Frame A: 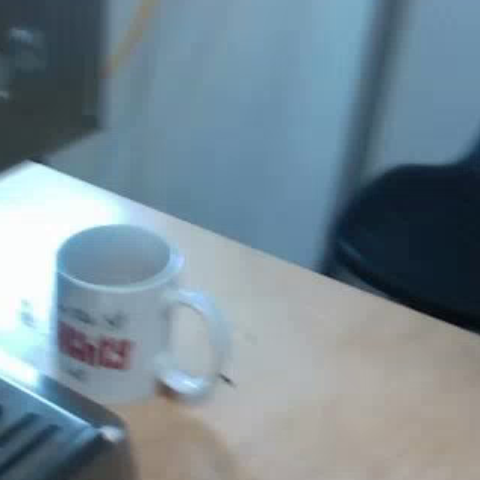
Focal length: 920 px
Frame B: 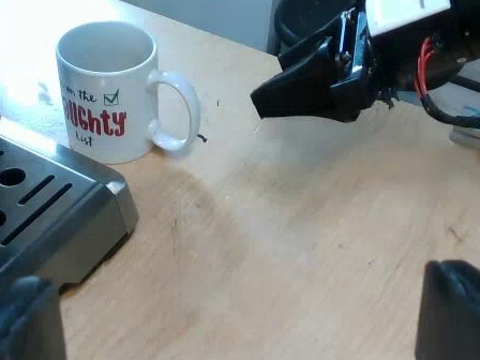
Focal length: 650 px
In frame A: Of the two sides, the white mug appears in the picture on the left.
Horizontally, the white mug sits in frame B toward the left.
